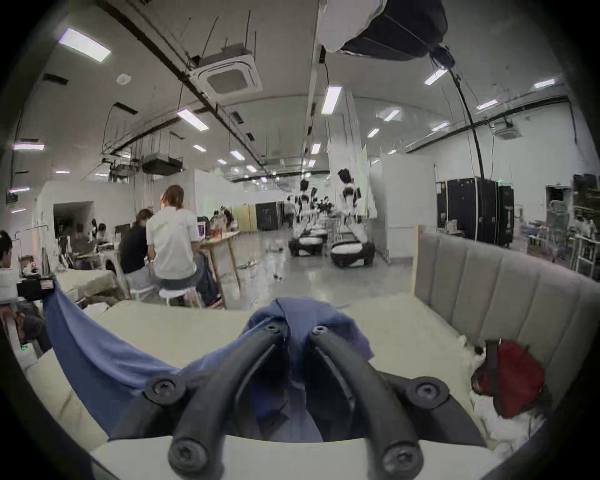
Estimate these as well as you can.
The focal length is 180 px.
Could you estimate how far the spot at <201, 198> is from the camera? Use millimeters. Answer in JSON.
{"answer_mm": 5979}
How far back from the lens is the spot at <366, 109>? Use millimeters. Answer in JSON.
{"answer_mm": 5064}
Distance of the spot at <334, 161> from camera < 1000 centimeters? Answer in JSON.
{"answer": true}
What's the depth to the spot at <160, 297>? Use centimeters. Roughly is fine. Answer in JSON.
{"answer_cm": 124}
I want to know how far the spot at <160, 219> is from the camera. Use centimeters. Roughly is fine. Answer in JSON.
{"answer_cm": 109}
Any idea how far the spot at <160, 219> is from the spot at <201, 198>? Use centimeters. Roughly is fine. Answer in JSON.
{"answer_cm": 576}
